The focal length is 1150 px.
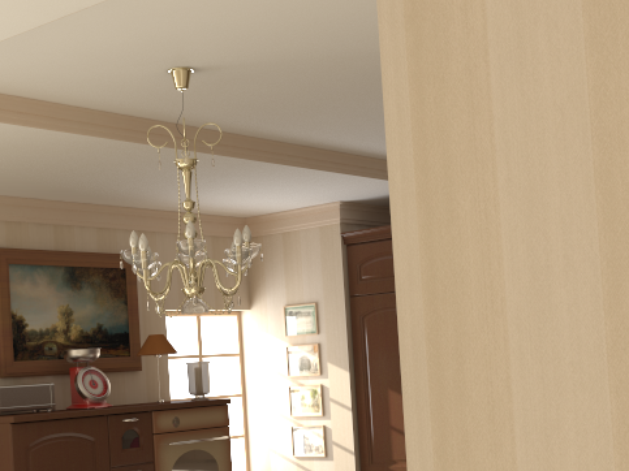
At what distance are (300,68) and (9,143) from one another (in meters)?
1.33

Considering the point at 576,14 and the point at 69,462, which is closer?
the point at 576,14

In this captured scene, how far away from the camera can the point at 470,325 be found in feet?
5.86

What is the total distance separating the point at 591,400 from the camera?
1.65 m

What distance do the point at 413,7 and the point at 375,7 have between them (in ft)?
6.01

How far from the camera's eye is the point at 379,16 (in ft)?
6.33

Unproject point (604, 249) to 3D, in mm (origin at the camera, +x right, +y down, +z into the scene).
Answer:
(413, 20, 1654)

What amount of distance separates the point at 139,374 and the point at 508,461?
5199mm

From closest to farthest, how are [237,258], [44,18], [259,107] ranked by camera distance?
[44,18] < [237,258] < [259,107]

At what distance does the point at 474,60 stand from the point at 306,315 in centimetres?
550

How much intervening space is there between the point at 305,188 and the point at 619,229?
488 cm

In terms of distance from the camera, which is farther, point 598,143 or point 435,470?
point 435,470

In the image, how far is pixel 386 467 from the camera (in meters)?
6.85

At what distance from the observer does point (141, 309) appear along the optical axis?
22.4 feet

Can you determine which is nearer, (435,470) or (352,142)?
(435,470)

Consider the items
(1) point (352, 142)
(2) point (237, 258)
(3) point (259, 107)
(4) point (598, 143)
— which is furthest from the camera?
(1) point (352, 142)

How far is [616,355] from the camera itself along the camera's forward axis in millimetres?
1632

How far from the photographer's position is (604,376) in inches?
64.6

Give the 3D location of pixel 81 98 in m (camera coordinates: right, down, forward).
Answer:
(-0.92, -0.54, 4.58)

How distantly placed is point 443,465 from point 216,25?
2274 mm

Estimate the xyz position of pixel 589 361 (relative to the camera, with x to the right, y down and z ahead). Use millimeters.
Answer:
(395, 181, 1658)

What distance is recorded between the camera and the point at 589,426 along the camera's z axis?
1.65 metres

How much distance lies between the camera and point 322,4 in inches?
143
